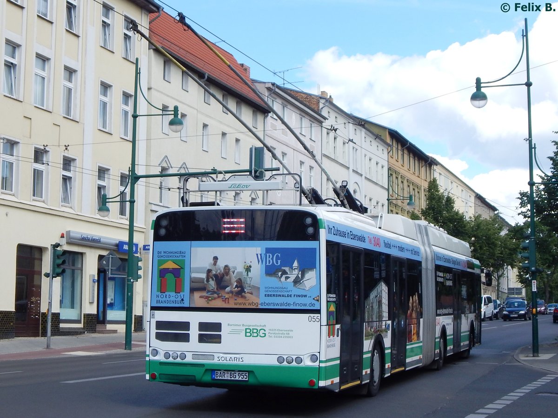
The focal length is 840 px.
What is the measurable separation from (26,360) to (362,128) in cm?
5236

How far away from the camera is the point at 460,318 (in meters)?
21.4

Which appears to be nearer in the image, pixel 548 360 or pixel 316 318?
pixel 316 318

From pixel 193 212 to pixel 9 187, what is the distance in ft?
63.5

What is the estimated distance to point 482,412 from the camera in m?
11.8

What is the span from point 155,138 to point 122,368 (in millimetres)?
21999

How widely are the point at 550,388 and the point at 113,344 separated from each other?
1769cm

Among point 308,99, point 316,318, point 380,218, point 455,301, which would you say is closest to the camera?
point 316,318

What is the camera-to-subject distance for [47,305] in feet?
101

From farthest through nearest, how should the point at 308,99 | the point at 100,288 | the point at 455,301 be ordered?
the point at 308,99
the point at 100,288
the point at 455,301

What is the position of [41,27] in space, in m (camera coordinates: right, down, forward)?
(-8.79, -6.73, 30.97)

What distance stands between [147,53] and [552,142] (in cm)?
1858

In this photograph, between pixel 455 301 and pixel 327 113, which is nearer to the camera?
pixel 455 301

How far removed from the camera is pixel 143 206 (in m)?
37.8

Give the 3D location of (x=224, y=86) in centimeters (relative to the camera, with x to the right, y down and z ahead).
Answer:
(-297, -665, 4547)

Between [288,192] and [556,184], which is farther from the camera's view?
[288,192]

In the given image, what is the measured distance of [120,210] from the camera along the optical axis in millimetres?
36031

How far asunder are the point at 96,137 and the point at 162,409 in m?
24.3

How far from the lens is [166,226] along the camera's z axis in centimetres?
1147

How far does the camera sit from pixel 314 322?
10.7 m

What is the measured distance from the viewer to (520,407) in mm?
12508

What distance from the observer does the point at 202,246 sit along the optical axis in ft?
36.7

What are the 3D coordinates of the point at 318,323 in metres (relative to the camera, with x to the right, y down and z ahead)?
(0.50, 1.47, 10.68)
